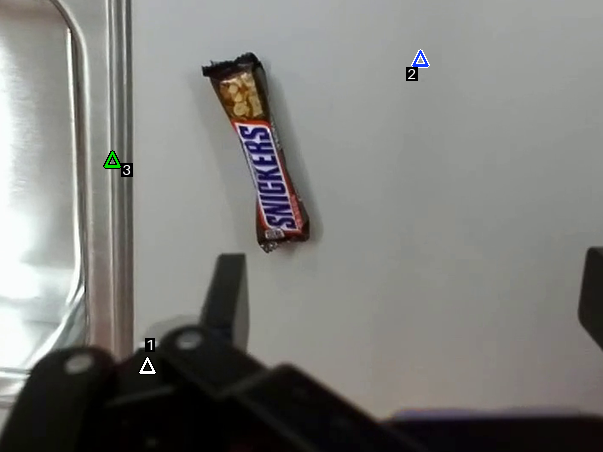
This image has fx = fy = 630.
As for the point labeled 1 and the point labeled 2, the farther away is the point labeled 2.
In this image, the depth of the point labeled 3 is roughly 0.417 meters.
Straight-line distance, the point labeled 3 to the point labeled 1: 0.324 meters.
